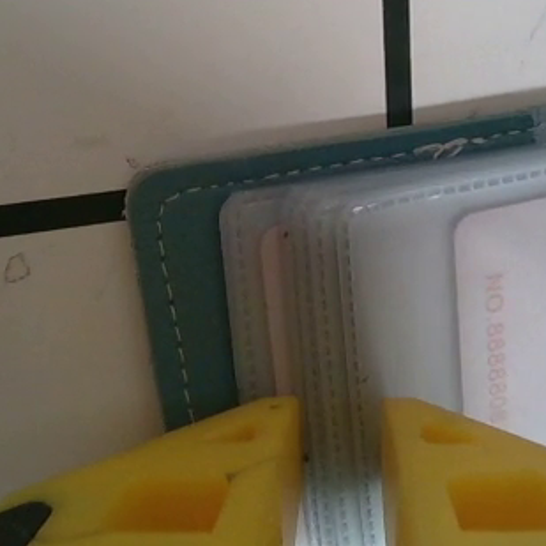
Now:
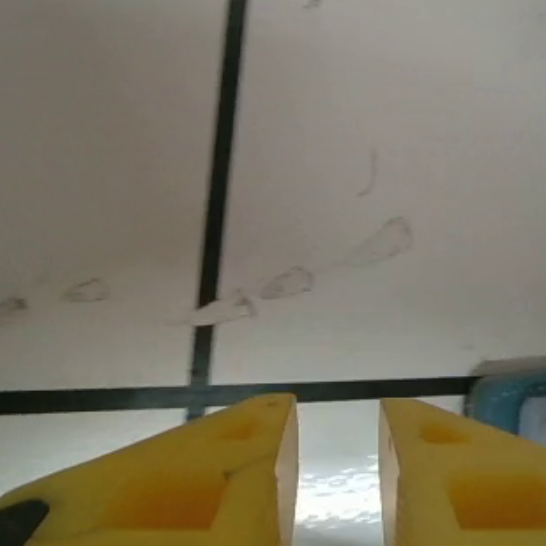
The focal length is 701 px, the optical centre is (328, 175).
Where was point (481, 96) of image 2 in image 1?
out of view
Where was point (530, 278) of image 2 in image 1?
[204, 6]
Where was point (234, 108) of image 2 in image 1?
out of view
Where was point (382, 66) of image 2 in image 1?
out of view
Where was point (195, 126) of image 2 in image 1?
out of view
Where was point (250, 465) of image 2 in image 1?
on the gripper
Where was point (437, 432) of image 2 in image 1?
on the gripper
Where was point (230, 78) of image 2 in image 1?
out of view
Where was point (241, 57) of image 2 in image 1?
out of view
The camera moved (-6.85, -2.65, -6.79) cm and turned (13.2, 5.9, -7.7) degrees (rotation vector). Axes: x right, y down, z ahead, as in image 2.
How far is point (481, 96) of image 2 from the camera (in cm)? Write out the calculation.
Same point in image 1: out of view, so can't triangulate
Depth by eye: about 14.9 cm
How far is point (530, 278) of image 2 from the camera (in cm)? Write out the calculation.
Same point in image 1: (204, 6)
Lens distortion: small
With the camera's turn undone = (204, 6) rotated by (-13.2, -5.9, 7.7) degrees = (146, 149)
Disparity in x = 146 - 530 = -384 px
Pixels from centre = 146 - 328 = -182 px
Depth = (focal length * move right - pixels from centre * move ahead) / disparity = (701 * (-6.85) - (-182) * (-6.79)) / (-384) = (-4801.85 - 1235.78) / (-384) = -6037.63 / (-384) = 15.7 cm
